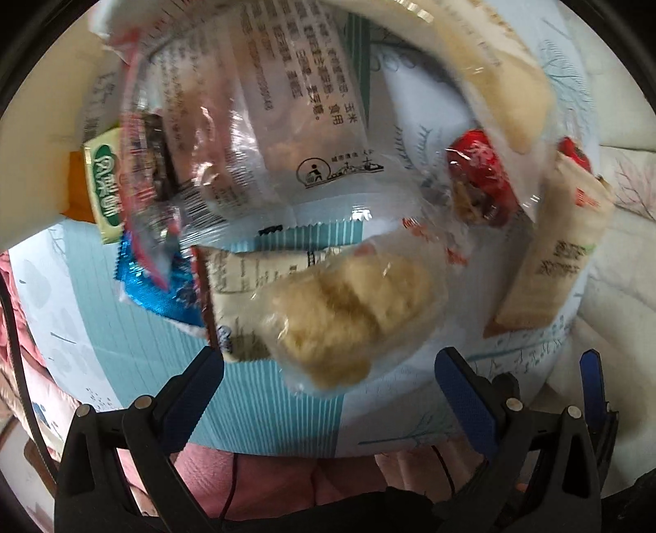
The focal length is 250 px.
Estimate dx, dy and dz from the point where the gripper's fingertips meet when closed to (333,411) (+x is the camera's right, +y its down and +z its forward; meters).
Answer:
(0.006, 0.081, 0.065)

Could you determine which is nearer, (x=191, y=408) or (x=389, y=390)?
(x=191, y=408)

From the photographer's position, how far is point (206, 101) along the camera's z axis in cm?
7.5

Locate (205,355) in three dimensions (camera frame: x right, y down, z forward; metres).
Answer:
(-0.052, 0.034, 0.097)

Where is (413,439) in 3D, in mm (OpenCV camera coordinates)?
(94, 175, 221)

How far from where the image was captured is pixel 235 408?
0.633 feet

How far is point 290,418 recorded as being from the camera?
19.8 cm

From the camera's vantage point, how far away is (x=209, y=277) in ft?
0.382

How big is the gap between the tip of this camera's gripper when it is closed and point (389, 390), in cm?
9.9

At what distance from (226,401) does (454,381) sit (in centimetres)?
18.5

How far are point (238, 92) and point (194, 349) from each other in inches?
6.75

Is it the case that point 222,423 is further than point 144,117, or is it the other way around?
point 222,423

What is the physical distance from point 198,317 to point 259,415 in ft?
0.404

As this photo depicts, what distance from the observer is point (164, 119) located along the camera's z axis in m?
0.076

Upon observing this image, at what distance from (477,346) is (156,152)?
0.793ft

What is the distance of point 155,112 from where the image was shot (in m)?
0.074

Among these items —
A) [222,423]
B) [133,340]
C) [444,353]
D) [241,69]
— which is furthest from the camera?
[222,423]

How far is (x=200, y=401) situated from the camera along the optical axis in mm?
85

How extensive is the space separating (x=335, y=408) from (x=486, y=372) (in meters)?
0.140

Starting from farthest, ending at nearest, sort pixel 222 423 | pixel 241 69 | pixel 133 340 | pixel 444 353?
pixel 222 423
pixel 133 340
pixel 444 353
pixel 241 69

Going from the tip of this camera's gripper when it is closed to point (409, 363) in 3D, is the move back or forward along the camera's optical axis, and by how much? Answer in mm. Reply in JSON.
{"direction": "forward", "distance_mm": 47}

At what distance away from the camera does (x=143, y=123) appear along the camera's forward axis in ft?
0.243

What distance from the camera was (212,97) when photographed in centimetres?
7.4

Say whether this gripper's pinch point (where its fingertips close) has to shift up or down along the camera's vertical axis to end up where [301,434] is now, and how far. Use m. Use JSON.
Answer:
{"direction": "down", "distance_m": 0.117}

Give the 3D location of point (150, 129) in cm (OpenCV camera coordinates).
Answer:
(-7.7, -6.5, 7.6)

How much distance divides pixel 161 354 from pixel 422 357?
0.211 metres

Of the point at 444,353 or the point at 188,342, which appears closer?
the point at 444,353
